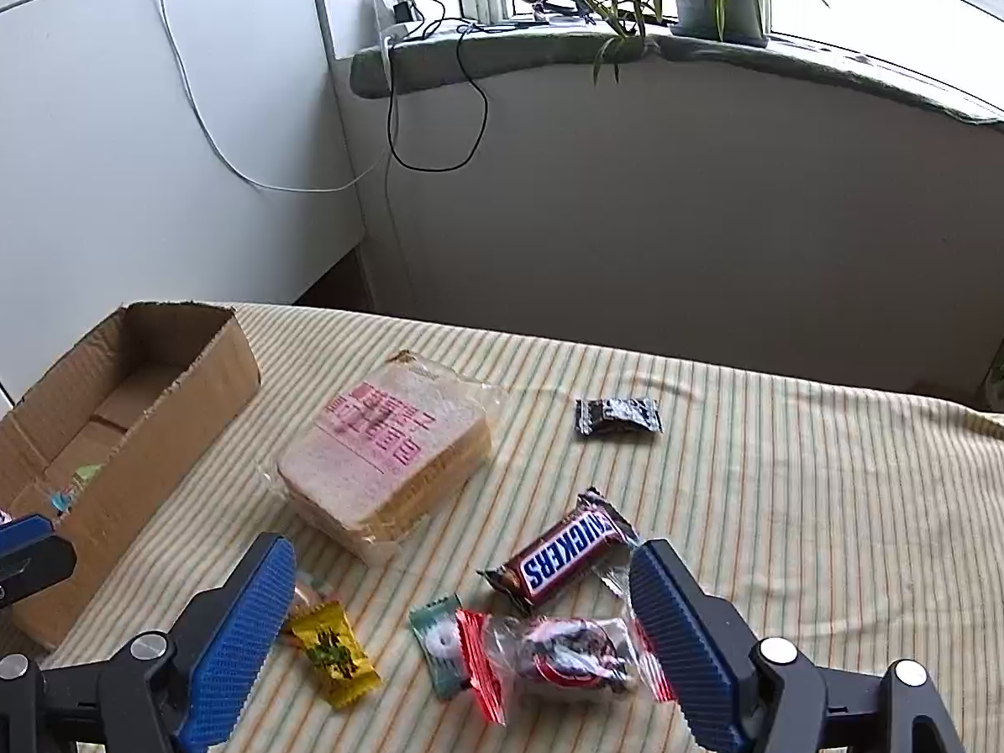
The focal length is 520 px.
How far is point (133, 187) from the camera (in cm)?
43.8
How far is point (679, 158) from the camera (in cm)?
56.8
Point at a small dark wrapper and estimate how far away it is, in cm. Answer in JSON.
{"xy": [617, 416], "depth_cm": 29.8}
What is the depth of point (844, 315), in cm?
59.3
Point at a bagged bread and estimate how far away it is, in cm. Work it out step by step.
Position in the image: (385, 456)
Edges: (316, 523), (460, 379)
Size in the image = √((460 - 316)² + (523 - 379)²) = 204 px
Physical size ≈ 10.6 cm
Distance = focal length · physical size / size in the image = 520 · 10.6 / 204 = 27.0 cm
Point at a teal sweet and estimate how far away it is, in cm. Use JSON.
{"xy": [444, 641], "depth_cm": 21.6}
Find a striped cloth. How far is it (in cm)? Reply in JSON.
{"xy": [792, 515], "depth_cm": 23.6}
